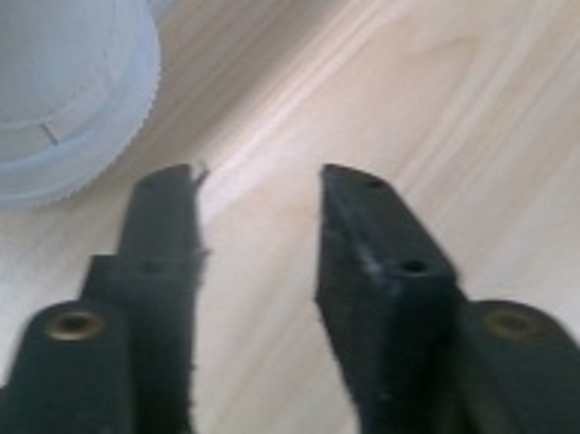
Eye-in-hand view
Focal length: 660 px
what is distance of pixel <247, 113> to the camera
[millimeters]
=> 217 mm.
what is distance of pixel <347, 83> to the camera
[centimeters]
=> Depth: 22.3 cm.
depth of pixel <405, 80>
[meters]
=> Estimated at 0.227 m.
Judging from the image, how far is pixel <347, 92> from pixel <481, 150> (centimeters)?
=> roughly 4.8 cm
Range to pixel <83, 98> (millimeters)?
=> Its depth is about 150 mm.
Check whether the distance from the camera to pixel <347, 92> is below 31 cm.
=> Yep.
